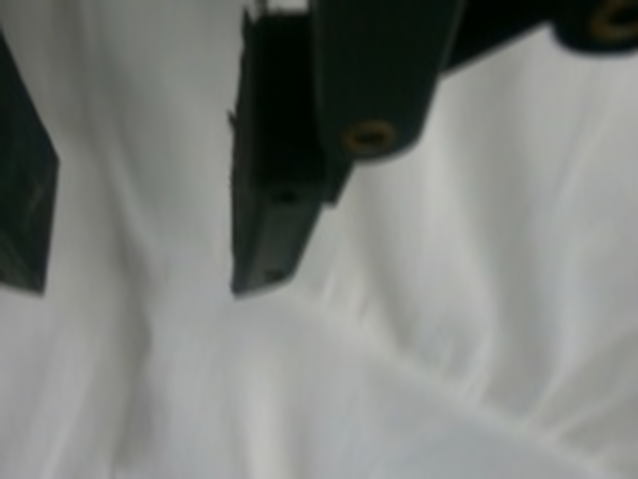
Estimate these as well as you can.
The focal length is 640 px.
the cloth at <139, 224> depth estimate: 7.0 inches
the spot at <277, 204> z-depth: 3.1 inches
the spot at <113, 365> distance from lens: 7.9 inches
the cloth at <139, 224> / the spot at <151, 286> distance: 0.9 inches
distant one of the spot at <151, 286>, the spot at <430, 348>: the spot at <430, 348>
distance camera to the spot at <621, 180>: 8.6 inches
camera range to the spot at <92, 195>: 6.7 inches
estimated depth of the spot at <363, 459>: 9.8 inches
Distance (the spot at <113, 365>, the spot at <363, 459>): 4.2 inches
